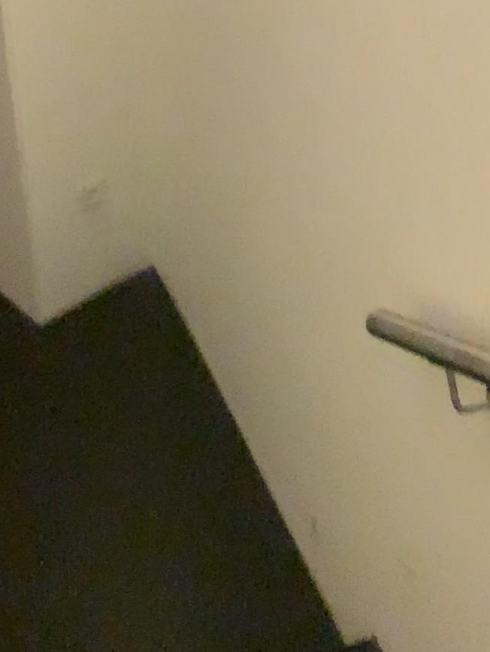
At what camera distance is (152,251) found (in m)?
3.31

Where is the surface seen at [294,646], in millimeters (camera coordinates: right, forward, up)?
(95, 2400, -628)

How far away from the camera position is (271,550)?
2.66m

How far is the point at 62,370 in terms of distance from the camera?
3.03 m

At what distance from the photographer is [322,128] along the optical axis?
1.95m

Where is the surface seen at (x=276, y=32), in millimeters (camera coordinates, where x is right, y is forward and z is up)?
(55, 2038, 503)

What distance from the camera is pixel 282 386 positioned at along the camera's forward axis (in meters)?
2.51

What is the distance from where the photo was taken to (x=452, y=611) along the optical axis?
1.97 m

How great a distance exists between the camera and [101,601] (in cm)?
255

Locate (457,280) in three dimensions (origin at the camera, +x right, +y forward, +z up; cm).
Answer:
(29, 164, 6)

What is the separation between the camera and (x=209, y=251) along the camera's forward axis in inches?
109

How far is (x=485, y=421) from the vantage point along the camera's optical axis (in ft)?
5.49
